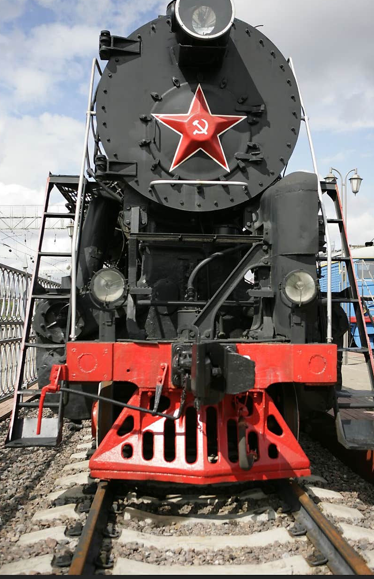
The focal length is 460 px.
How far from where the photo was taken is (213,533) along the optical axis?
311 centimetres

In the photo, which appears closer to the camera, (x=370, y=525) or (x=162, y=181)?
(x=370, y=525)

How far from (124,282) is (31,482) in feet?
6.97

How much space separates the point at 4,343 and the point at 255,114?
5410 millimetres

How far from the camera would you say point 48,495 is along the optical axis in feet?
12.2

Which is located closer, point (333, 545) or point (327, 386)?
point (333, 545)

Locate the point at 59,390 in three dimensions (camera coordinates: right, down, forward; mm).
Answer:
(-904, 719, 3306)

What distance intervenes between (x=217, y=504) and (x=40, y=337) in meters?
2.23

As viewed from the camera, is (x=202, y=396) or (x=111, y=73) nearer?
(x=202, y=396)

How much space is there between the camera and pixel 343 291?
4.51m

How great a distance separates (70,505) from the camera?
11.2 ft

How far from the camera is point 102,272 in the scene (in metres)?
3.45

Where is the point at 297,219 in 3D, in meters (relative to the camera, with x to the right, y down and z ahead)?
(0.85, -0.54, 3.56)

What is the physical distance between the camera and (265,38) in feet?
14.7

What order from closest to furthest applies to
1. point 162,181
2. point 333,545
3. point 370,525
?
point 333,545 → point 370,525 → point 162,181

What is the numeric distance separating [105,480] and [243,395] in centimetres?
132

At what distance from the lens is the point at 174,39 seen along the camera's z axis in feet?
14.2

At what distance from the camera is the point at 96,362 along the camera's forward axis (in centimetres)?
344

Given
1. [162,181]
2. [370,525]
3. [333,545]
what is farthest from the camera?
[162,181]

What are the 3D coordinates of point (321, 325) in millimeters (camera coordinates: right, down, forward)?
(1196, 321, 4094)

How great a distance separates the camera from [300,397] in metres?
3.75

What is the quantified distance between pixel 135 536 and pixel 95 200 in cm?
310

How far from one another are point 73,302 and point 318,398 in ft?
6.96
